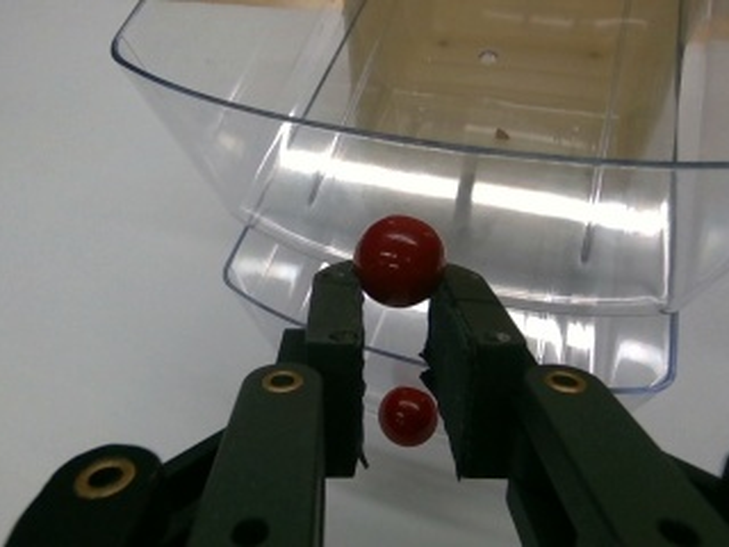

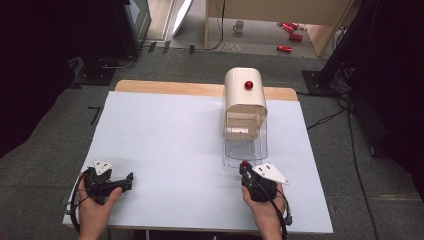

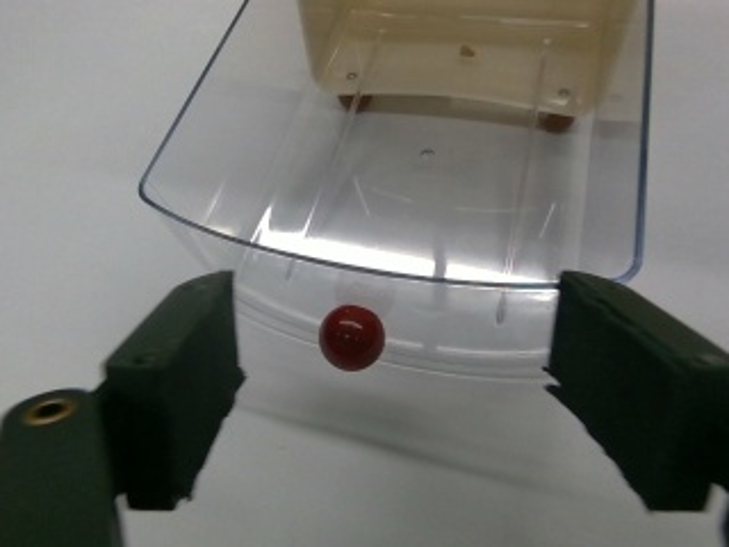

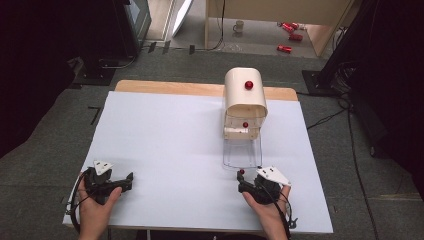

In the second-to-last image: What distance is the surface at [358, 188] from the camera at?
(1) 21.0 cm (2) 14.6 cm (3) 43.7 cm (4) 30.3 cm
1
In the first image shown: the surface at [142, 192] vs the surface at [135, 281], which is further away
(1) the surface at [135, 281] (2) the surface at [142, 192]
2
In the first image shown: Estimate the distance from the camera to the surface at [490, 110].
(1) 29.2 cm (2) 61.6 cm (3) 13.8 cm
1
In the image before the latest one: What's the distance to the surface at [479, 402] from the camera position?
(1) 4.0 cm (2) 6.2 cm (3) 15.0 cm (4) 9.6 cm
3
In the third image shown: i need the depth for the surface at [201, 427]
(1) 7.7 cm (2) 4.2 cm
1
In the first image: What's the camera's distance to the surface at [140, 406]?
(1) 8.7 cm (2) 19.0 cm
2
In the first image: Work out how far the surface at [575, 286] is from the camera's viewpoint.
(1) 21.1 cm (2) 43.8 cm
1
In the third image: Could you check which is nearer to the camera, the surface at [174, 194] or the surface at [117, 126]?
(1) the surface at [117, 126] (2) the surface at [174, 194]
2
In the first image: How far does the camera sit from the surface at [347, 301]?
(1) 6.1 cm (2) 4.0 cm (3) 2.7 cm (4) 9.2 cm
4
